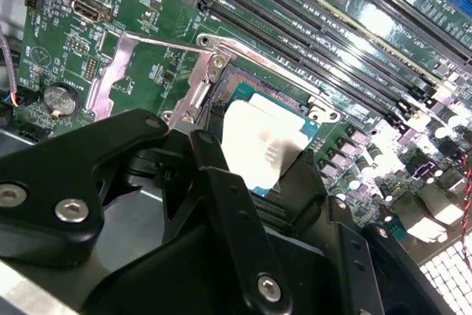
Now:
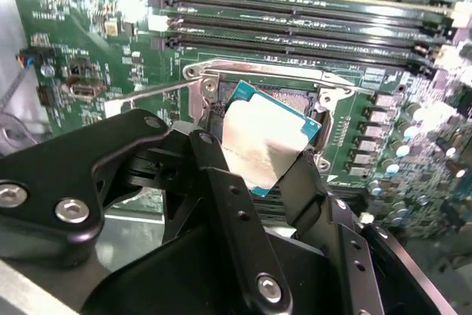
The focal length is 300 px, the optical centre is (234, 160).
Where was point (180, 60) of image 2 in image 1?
[200, 25]
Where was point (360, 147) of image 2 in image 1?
[323, 170]
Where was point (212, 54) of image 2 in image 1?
[232, 34]
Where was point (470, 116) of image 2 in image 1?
[414, 175]
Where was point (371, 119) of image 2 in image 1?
[342, 149]
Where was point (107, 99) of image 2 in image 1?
[105, 30]
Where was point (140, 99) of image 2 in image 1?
[140, 45]
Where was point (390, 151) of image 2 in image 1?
[342, 182]
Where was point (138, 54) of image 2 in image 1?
[160, 0]
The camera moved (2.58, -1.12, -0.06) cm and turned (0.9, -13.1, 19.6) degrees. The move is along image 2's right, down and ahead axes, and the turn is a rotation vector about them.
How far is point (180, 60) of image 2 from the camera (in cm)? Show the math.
Same point in image 1: (200, 25)
Lens distortion: small
With the camera's turn undone = (200, 25) rotated by (-0.9, 13.1, -19.6) degrees = (226, 40)
Parallax in x = 226 - 180 = 46 px
Pixels from centre = 226 - 234 = -8 px
Depth = (focal length * move right - pixels from centre * move ahead) / parallax = (300 * 2.58 - (-8) * (-0.06)) / 46 = (774 - 0.48) / 46 = 773.52 / 46 = 16.8 cm
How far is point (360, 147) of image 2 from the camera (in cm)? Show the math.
Same point in image 1: (323, 170)
Lens distortion: small
With the camera's turn undone = (323, 170) rotated by (-0.9, 13.1, -19.6) degrees = (402, 130)
Parallax in x = 402 - 360 = 42 px
Pixels from centre = 402 - 234 = 168 px
Depth = (focal length * move right - pixels from centre * move ahead) / parallax = (300 * 2.58 - 168 * (-0.06)) / 42 = (774 - (-10.08)) / 42 = 784.08 / 42 = 18.7 cm
